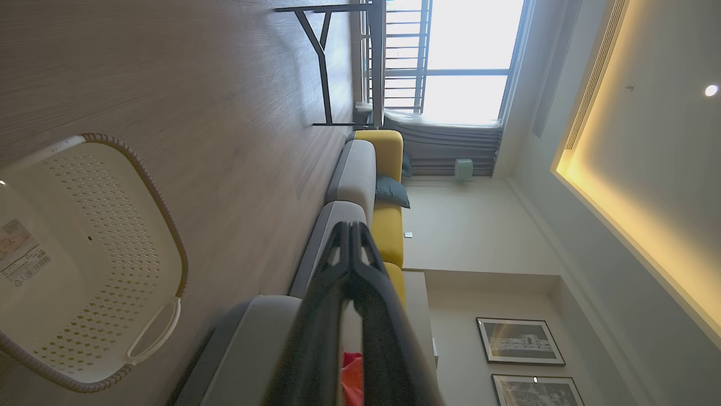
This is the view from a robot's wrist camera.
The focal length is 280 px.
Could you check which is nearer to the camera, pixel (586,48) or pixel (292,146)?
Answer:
pixel (292,146)
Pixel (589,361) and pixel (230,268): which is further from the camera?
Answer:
pixel (589,361)
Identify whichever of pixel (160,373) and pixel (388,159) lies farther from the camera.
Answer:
pixel (388,159)
